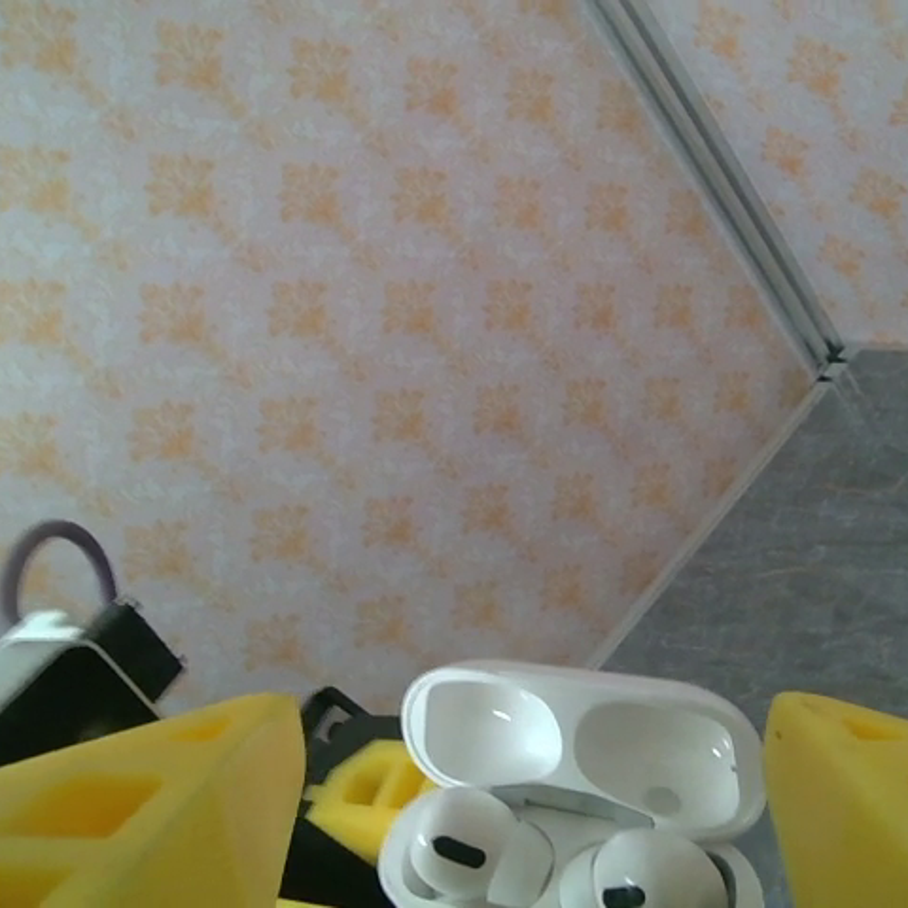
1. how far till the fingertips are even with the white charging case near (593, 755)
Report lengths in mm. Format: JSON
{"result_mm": 13}
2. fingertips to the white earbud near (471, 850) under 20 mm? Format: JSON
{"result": false}
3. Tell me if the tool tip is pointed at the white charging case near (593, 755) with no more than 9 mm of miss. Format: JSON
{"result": false}
